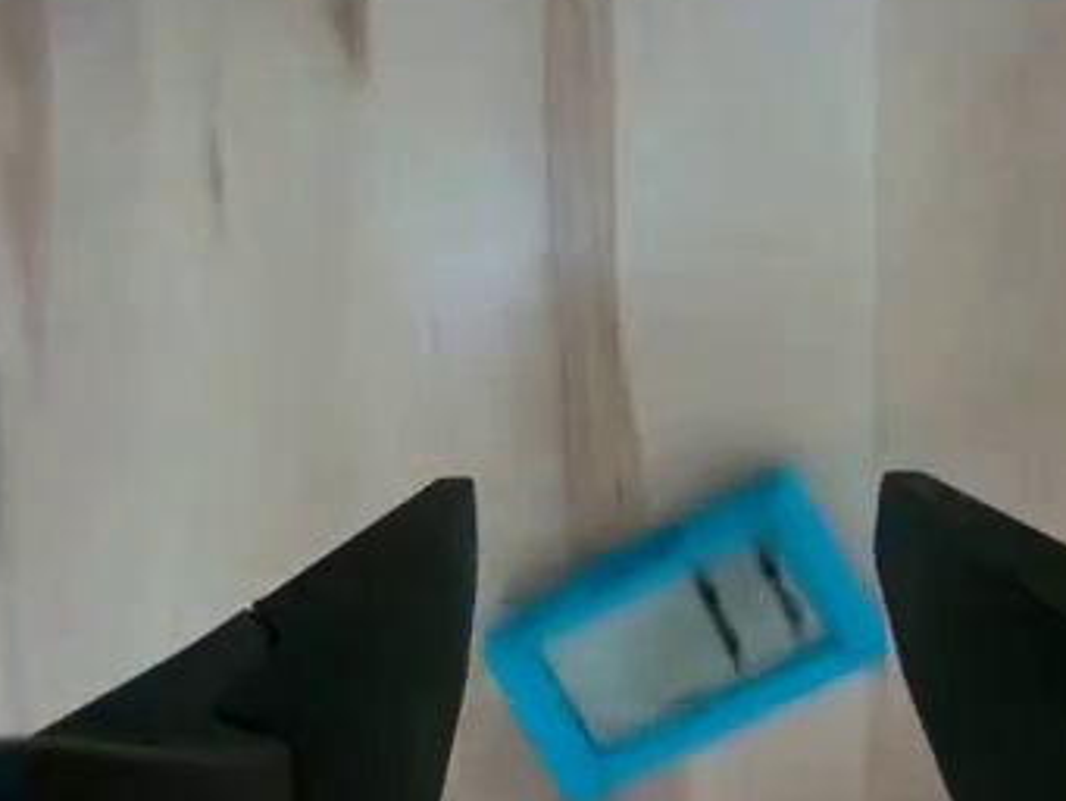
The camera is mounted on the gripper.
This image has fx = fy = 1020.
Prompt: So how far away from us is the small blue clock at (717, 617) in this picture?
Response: approximately 17.8cm

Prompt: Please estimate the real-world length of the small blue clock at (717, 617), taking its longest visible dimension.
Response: approximately 6.4cm

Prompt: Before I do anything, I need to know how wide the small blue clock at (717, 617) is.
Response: approximately 3.6cm

